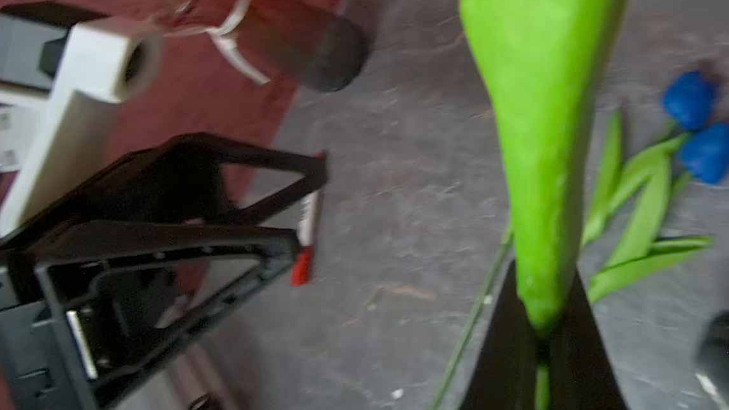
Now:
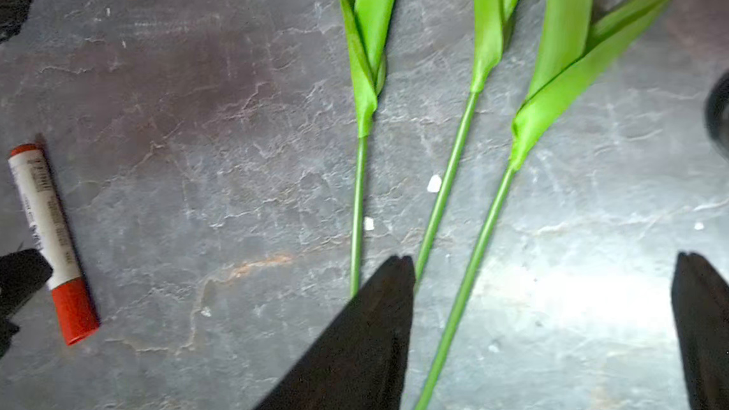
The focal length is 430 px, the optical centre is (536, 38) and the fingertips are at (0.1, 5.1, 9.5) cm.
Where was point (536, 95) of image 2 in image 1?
[610, 268]
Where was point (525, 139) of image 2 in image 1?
[596, 292]
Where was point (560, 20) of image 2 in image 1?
[636, 232]
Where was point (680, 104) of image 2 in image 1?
[691, 317]
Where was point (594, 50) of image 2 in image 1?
[651, 258]
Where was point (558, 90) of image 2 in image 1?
[623, 271]
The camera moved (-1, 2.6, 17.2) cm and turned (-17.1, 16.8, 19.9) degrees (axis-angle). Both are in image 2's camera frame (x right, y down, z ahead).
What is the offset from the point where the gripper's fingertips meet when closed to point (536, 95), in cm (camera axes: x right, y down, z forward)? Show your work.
In image 1: (610, 268)
Lens distortion: small, but non-square pixels can throw off triangulation
Estimated depth ≈ 18.7 cm
Right of the camera ≈ 0.0 cm
Down from the camera ≈ 2.3 cm
Offset = (right, down, depth) − fingertips = (0.0, 2.3, 18.7) − (0.1, 5.1, 9.5) = (-0.1, -2.8, 9.2) cm
Between the fingers? no
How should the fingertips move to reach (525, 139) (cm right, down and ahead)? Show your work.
In image 1: (596, 292)
Lens distortion: small
Corrected for the turn = (596, 292) rotated by (17.1, -16.8, -19.9) degrees = (523, 130)
Parallax in y = 130 − 139 = -9 px, too small to triangulate
Estimated depth ≈ 19.3 cm
Right of the camera ≈ -0.5 cm
Down from the camera ≈ 4.3 cm
Offset = (right, down, depth) − fingertips = (-0.5, 4.3, 19.3) − (0.1, 5.1, 9.5) = (-0.6, -0.8, 9.8) cm
Between the fingers? no
